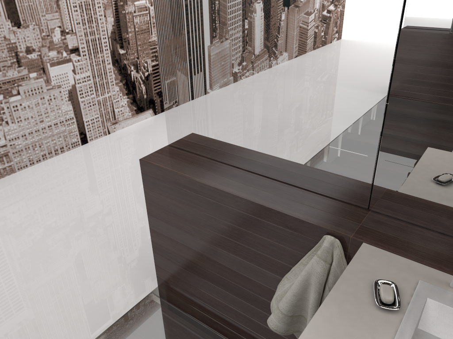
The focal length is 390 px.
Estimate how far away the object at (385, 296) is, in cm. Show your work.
Edge pixels: (387, 279), (387, 309)
True size ~ 7.9 cm
Size in the image = 309 - 279 = 30 px
Distance = focal length * true size / size in the image = 390 * 7.9 / 30 = 102.7 cm
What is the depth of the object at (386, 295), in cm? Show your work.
Edge pixels: (386, 284), (386, 304)
True size ~ 5.4 cm
Size in the image = 304 - 284 = 20 px
Distance = focal length * true size / size in the image = 390 * 5.4 / 20 = 105.3 cm
